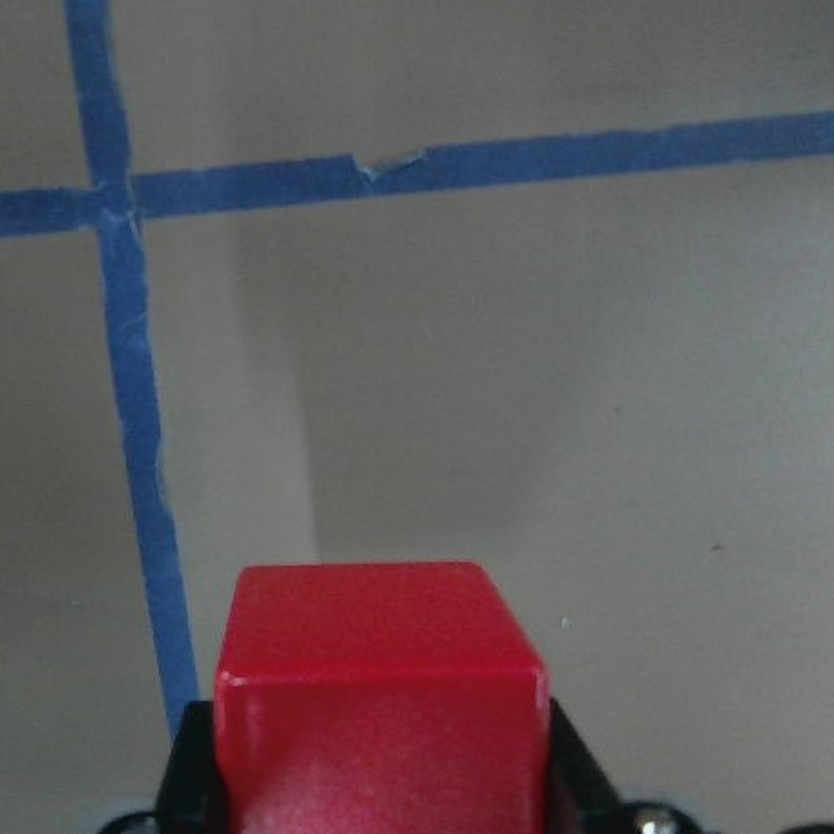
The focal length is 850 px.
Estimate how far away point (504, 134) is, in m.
0.19
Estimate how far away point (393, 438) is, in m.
0.21
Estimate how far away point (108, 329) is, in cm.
19.7
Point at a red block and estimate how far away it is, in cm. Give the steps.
Location: (384, 688)
Edges: (216, 719), (548, 719)
Size in the image = 548 - 216 = 332 px
Real size: about 5.1 cm
Depth = focal length * real size / size in the image = 850 * 5.1 / 332 = 13.1 cm
